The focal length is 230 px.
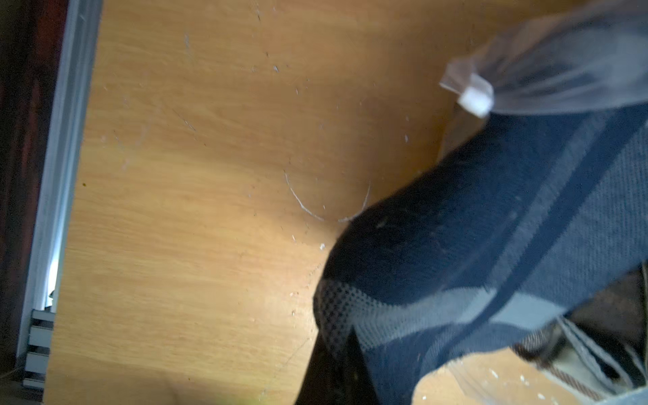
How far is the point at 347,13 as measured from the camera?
250 millimetres

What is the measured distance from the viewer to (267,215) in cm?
25.3

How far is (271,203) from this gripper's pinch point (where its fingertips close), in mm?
178

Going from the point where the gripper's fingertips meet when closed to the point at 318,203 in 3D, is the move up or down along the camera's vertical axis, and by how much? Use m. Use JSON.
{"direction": "up", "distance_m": 0.051}

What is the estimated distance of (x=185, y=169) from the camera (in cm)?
25.2

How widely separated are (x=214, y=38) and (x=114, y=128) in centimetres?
14.4

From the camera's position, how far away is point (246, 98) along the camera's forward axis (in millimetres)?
251

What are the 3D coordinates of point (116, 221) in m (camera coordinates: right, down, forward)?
(-0.238, 0.019, 0.252)

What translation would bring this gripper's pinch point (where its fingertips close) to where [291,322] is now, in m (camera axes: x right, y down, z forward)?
(-0.044, 0.075, 0.161)

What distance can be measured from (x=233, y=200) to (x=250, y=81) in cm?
12.5

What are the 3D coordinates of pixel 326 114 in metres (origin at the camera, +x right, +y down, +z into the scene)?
(-0.004, -0.093, 0.252)

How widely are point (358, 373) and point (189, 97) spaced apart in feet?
0.961

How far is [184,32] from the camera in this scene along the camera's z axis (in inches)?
9.80

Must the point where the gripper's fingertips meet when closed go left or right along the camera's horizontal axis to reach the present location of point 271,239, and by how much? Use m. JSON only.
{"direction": "left", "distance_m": 0.066}

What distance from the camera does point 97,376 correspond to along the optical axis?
0.253 metres

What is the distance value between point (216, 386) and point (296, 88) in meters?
0.325

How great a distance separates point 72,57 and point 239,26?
191 mm

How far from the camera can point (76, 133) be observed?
252mm

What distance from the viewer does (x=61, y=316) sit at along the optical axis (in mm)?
252

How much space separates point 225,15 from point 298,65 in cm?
9.5

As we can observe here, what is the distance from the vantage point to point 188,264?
0.253 meters

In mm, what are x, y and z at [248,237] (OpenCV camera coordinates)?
(-92, 35, 254)
